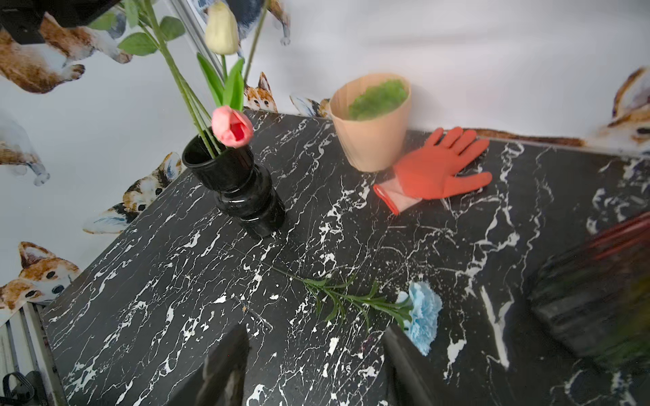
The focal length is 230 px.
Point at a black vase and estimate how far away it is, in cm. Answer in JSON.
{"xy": [240, 182], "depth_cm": 34.5}
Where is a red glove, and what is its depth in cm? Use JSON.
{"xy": [425, 178], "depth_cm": 37.9}
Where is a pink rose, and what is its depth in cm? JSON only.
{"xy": [231, 124], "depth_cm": 19.0}
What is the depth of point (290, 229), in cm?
42.4
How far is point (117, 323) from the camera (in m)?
0.419
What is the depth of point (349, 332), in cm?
30.2
